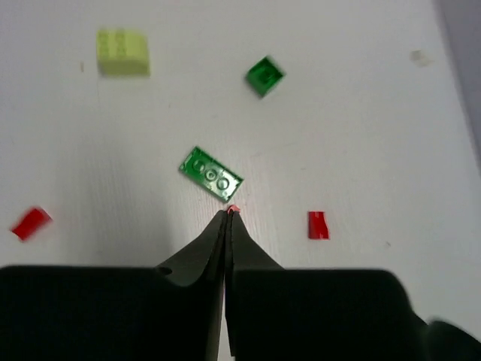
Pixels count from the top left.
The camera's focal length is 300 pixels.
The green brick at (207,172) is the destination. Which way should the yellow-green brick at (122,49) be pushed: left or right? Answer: Right.
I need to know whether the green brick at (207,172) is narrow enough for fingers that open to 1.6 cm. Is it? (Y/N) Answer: N.
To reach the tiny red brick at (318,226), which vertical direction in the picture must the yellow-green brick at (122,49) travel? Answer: Down.
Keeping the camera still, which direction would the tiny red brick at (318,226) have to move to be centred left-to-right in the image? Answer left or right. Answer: Left.
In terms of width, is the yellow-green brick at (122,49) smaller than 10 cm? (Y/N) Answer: Y.
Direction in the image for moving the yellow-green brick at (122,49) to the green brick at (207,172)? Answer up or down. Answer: Down.
